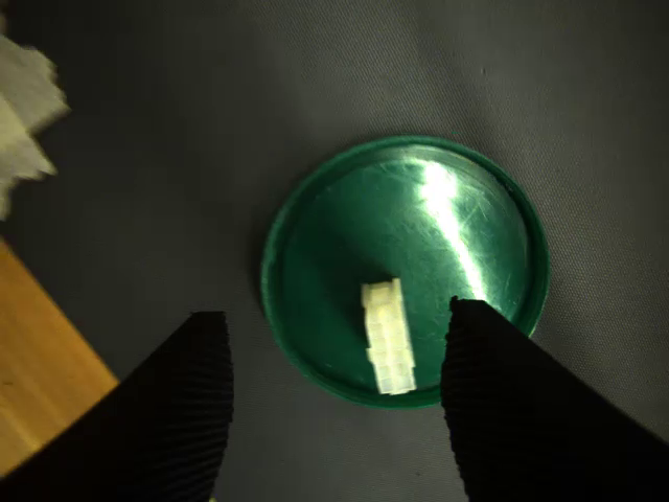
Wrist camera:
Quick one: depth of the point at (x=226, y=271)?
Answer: The camera is 22.9 centimetres from the point at (x=226, y=271).
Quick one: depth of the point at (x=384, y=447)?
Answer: The camera is 25.1 centimetres from the point at (x=384, y=447).
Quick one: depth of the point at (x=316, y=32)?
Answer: The camera is 20.2 centimetres from the point at (x=316, y=32).
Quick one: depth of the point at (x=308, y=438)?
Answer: The camera is 25.1 centimetres from the point at (x=308, y=438).
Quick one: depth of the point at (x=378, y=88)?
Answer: The camera is 20.7 centimetres from the point at (x=378, y=88).
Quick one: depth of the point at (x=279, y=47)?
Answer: The camera is 20.4 centimetres from the point at (x=279, y=47).
